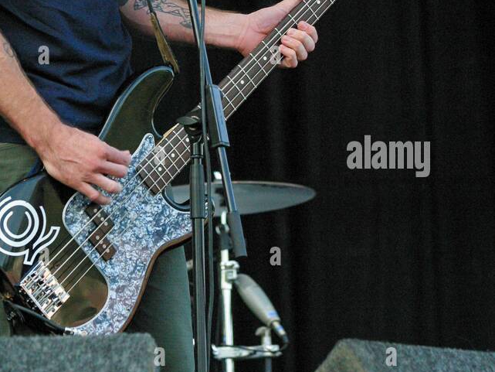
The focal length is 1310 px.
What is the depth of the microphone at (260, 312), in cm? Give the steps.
Opposite edges: (237, 274), (287, 344)
Actual size parallel to the image plane ≈ 29.3 cm
Apparent size = √((287 - 237)² + (344 - 274)²) = 86 px
Depth = focal length · actual size / apparent size = 1310 · 29.3 / 86 = 446.3 cm
